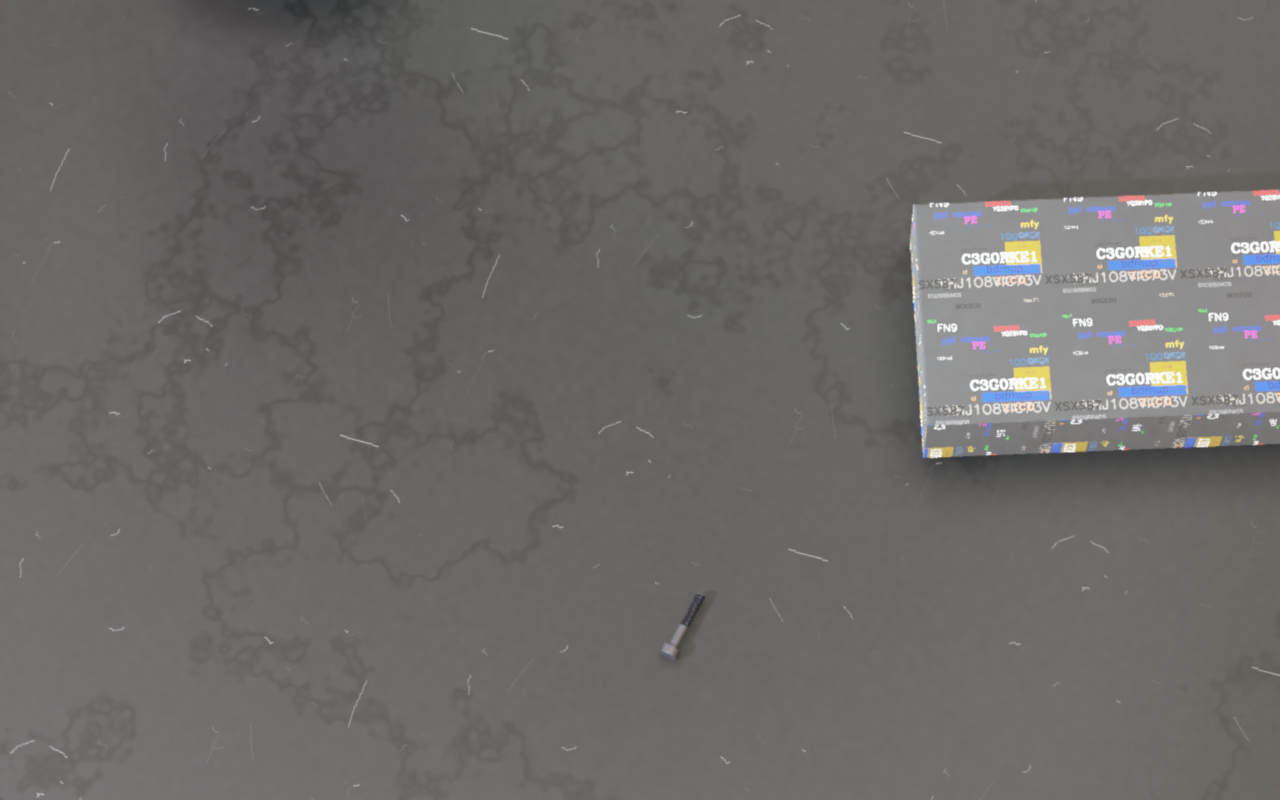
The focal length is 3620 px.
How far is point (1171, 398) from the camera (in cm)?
135.6
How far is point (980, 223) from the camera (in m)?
1.383
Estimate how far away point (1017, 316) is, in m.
1.369
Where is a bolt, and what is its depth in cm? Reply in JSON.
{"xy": [682, 629], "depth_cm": 136.7}
